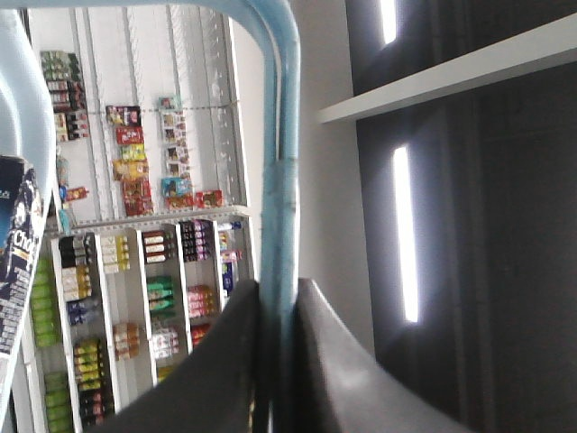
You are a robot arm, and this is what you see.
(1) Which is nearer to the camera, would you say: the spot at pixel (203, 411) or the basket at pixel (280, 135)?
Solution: The spot at pixel (203, 411)
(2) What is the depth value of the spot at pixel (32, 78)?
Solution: Roughly 322 millimetres
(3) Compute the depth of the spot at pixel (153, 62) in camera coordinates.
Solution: Roughly 3834 millimetres
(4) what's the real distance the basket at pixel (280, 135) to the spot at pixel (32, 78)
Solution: Roughly 283 millimetres
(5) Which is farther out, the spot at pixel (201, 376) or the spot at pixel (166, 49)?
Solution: The spot at pixel (166, 49)
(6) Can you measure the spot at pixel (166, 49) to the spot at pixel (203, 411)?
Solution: Roughly 4125 millimetres
